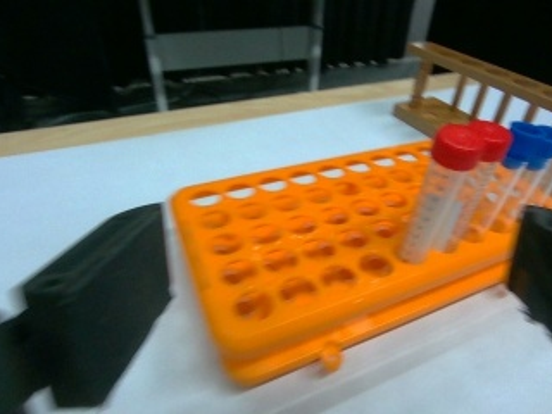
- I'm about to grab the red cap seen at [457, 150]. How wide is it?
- approx. 17 mm
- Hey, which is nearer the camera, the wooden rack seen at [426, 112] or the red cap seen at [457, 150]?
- the red cap
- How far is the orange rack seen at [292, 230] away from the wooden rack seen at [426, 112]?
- approx. 299 mm
